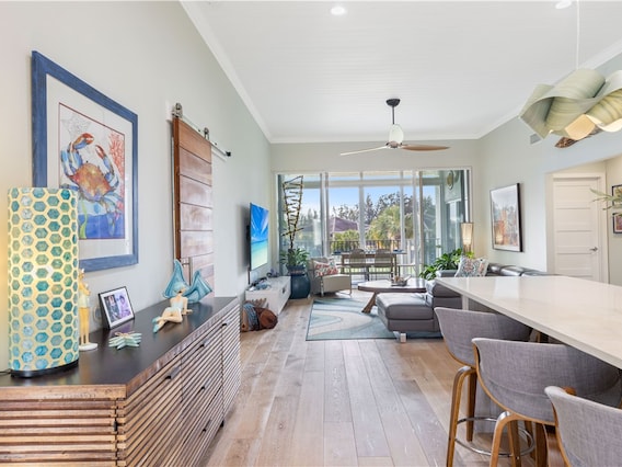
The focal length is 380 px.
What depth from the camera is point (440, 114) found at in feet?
19.5

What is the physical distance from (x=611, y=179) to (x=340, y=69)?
4.38 meters

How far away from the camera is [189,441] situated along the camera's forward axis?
169cm

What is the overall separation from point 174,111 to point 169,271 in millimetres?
1103

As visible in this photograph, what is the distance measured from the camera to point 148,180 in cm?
235

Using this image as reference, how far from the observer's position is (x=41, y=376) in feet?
3.90

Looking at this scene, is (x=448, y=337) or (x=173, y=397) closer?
(x=173, y=397)

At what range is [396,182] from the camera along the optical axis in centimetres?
775

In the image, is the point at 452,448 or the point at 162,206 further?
the point at 162,206

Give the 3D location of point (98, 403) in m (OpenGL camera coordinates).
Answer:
(-0.61, -0.49, -1.12)

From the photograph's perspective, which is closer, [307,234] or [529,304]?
[529,304]

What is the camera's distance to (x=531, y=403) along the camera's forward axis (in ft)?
4.31

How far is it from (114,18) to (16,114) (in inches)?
36.2

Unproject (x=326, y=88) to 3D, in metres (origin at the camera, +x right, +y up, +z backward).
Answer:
(0.20, 1.80, -4.75)

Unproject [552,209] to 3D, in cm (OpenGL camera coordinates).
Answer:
(336, 33, -523)

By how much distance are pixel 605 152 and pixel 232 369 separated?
4.40 meters

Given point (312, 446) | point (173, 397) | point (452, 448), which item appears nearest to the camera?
point (173, 397)

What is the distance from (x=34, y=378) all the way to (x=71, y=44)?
134 cm

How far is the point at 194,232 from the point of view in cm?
298

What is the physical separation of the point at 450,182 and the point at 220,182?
522cm

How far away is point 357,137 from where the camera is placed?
23.4 feet

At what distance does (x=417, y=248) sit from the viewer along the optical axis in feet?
25.0

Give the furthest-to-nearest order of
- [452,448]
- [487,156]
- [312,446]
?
[487,156], [312,446], [452,448]
